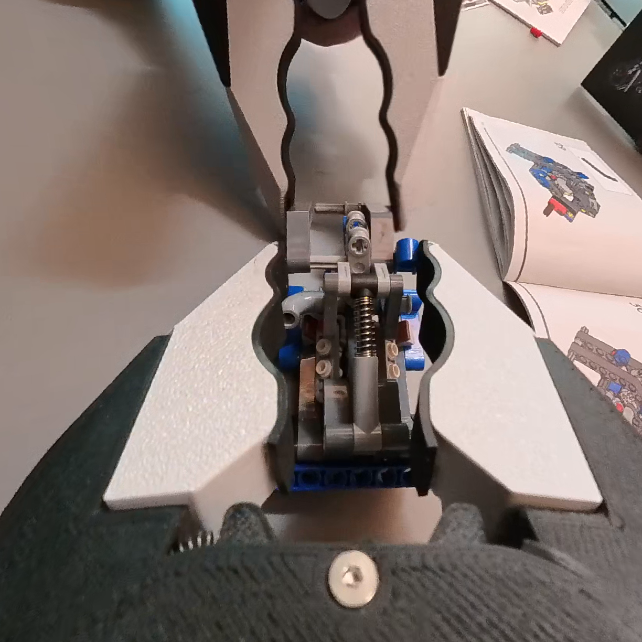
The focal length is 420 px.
1. What is the Euclidean distance between the point at (366,81) and the point at (371,264)? I need it in cm. Return JSON.
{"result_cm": 19}
2. What is the Euclidean distance between the point at (458,351) and the point at (478,521)? I need it in cm. Return JSON.
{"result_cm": 4}
3. What is the Euclidean distance between the point at (147,83) and the point at (100,39)? I need it in cm. Return JSON.
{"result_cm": 4}
